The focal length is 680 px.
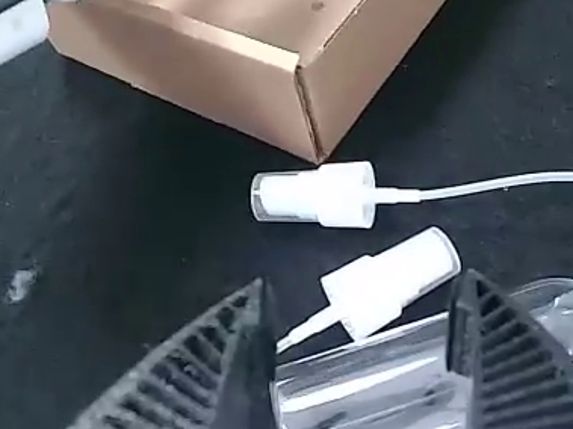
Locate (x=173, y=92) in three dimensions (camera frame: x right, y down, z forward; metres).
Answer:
(-0.047, -0.051, 0.289)

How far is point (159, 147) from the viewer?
286mm

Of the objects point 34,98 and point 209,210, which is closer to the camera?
point 209,210

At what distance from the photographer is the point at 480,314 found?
11.8 cm

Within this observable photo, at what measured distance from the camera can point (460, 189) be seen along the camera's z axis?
0.240 metres

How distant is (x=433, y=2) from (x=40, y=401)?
21.4cm

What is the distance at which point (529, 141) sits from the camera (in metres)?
0.247

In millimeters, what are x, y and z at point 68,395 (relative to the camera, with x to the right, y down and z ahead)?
(-72, 60, 234)

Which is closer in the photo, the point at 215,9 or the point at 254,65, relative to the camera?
the point at 254,65

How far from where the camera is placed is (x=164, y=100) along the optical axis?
299 mm

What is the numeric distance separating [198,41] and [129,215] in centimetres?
7.4

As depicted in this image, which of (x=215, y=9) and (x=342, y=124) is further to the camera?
(x=215, y=9)

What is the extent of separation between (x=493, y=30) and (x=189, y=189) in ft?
0.464

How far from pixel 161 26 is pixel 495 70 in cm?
13.0

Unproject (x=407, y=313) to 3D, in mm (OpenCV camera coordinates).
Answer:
(39, 32, 221)

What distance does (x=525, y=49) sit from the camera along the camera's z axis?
27.3cm

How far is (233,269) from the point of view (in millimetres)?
245

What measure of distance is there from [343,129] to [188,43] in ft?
0.215

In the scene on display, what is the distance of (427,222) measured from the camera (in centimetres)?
23.8

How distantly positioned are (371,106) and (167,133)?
0.085 meters

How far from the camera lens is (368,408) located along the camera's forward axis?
0.189m

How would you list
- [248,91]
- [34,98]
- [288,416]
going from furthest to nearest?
[34,98], [248,91], [288,416]

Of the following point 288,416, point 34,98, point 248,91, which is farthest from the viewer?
point 34,98
